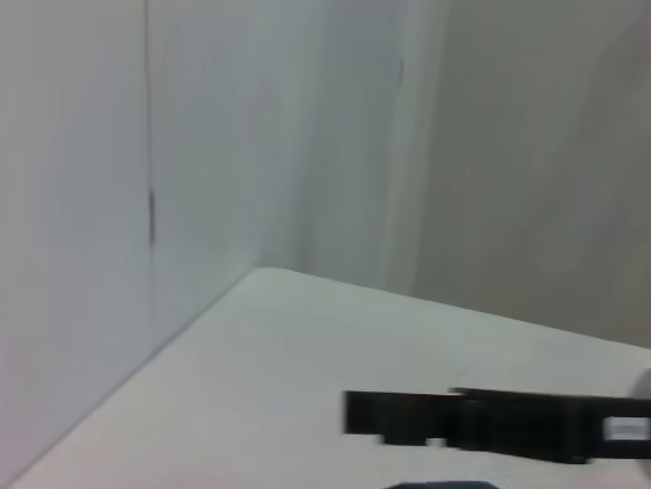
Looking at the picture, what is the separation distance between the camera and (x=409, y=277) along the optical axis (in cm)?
156.1

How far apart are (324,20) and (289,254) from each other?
0.260 metres

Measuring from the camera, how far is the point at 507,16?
1.374m

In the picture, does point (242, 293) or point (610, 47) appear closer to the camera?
point (242, 293)

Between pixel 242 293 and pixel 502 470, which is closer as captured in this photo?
pixel 502 470

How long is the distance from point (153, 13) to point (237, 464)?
312mm

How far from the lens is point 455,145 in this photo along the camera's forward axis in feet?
4.790

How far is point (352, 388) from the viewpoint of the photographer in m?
0.635

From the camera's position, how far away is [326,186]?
0.972m

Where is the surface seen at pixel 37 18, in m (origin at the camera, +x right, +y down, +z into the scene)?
(-0.159, -0.124, 0.434)

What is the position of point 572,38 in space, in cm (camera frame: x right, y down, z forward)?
(42.4, -35.5, 137.1)

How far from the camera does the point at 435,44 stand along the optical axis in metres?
1.351

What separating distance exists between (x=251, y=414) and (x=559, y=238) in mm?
1032

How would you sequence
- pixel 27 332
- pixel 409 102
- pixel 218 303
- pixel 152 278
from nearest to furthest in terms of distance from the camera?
1. pixel 27 332
2. pixel 152 278
3. pixel 218 303
4. pixel 409 102

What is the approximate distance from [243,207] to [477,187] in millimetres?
815

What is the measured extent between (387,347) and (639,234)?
928mm

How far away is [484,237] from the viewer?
1511mm

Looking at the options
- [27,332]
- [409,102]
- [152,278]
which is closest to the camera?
[27,332]

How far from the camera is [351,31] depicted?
92.5 centimetres

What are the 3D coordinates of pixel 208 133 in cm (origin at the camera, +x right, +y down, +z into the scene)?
(-9.7, -9.2, 65.3)

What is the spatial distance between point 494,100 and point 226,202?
839 millimetres

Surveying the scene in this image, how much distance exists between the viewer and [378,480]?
1.757 feet

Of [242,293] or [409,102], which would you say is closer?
[242,293]
